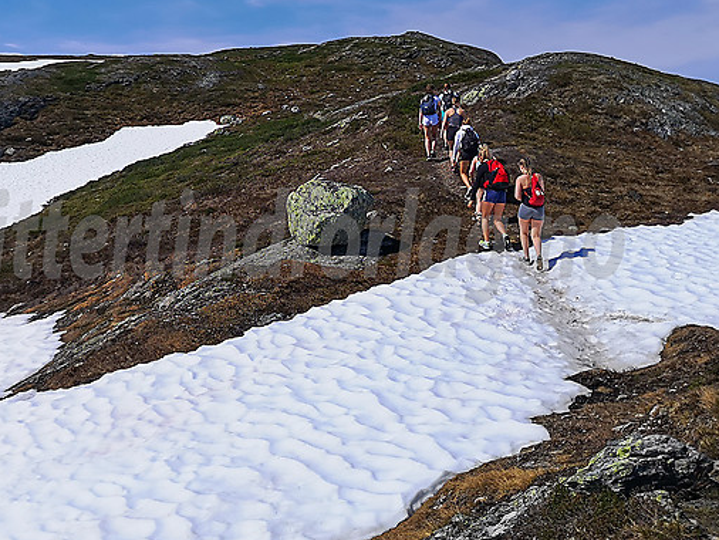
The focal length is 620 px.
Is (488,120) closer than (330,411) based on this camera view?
No

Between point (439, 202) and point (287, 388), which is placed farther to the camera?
point (439, 202)

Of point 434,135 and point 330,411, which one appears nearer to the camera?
point 330,411

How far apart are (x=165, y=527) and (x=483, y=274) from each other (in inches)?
412

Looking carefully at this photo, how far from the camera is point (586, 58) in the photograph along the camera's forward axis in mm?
40517

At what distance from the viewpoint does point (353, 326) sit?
43.9 feet

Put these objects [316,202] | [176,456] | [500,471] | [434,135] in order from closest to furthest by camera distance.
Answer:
[500,471] → [176,456] → [316,202] → [434,135]

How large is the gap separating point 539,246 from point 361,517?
416 inches

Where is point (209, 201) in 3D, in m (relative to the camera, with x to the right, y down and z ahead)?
(-6.92, -3.18, 27.80)

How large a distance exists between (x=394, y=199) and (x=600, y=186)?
7.69 metres

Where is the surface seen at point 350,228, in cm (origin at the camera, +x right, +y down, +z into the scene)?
(-30, -118, 1735)

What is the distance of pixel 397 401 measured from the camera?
10.4 meters

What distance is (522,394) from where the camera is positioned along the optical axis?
10588 millimetres

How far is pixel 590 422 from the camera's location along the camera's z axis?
9.36 m

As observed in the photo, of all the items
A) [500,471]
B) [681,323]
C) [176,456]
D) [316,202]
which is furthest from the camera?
[316,202]

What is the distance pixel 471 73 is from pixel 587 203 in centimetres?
2851

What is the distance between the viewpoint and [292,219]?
18134 millimetres

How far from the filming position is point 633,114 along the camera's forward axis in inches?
1267

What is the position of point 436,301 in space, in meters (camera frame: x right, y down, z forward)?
(1.68, 0.70, 14.39)

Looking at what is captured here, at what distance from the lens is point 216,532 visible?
7.50m

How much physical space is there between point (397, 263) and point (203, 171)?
21.5m

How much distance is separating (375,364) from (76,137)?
50.5m

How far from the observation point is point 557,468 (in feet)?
24.0
